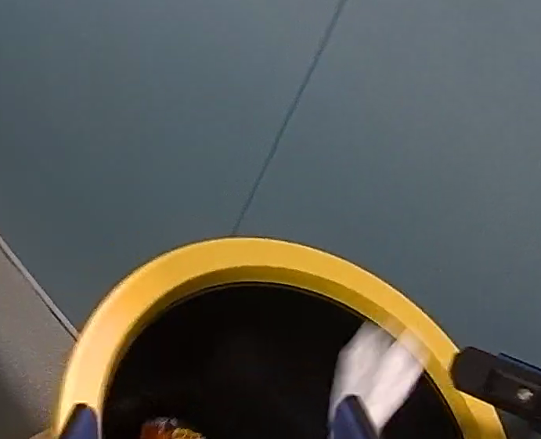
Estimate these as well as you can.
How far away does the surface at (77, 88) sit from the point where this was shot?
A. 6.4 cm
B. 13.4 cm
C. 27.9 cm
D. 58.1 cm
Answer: D
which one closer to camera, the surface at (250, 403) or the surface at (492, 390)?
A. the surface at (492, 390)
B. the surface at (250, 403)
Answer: A
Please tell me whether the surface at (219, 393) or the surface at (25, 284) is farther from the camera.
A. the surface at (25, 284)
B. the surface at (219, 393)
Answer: A
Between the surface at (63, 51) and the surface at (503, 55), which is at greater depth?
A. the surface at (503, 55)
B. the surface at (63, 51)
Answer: B
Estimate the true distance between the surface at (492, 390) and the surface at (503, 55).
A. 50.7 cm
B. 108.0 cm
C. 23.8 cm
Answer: C
